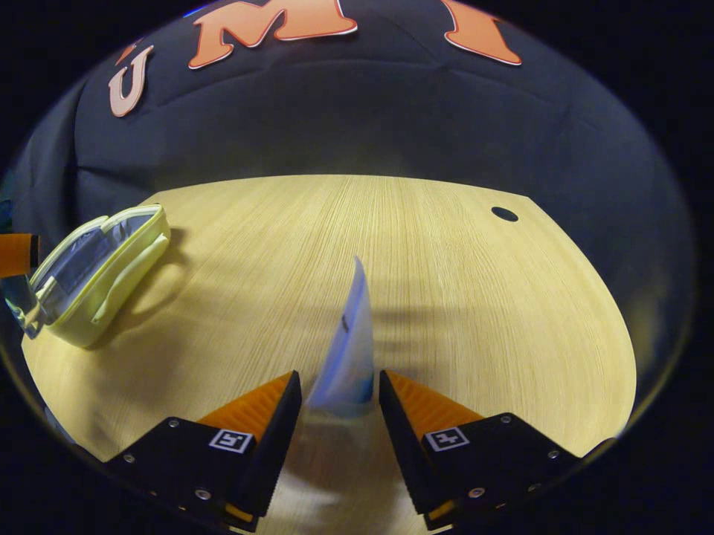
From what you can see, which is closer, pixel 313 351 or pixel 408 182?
pixel 313 351

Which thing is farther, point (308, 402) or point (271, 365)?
point (271, 365)

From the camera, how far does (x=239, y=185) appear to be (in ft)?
1.605

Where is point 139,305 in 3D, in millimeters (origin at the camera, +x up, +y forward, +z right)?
(-54, 207, -276)

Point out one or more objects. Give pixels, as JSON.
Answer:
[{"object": "tube", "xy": [348, 349]}]

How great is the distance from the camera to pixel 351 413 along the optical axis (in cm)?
13.8

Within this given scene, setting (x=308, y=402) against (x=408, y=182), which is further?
(x=408, y=182)

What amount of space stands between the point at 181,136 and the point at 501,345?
0.743 metres

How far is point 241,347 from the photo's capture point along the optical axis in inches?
7.09

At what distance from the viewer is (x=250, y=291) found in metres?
0.232

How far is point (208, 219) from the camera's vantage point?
1.198ft

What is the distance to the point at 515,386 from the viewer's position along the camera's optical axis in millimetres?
142

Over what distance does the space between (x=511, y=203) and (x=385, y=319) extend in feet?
1.342

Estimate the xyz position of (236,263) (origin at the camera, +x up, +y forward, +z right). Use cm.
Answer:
(0.6, 26.9, -14.7)

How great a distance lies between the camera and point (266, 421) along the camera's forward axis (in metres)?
0.081

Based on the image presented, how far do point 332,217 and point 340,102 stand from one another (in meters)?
0.264

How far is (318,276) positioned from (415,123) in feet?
1.230

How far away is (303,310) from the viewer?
214 mm
